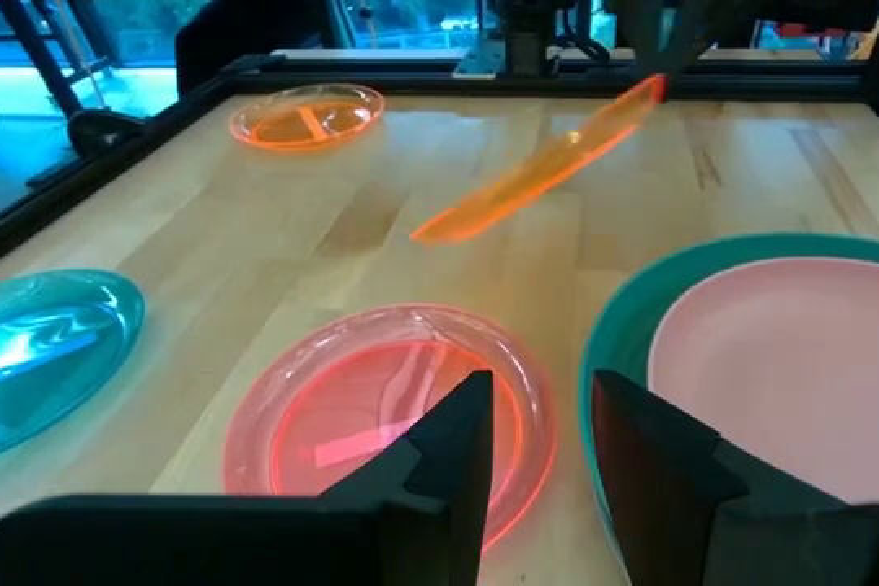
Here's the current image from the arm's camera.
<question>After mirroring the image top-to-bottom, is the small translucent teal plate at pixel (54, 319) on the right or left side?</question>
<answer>Left</answer>
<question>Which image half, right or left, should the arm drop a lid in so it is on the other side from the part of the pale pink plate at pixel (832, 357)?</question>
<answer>Left</answer>
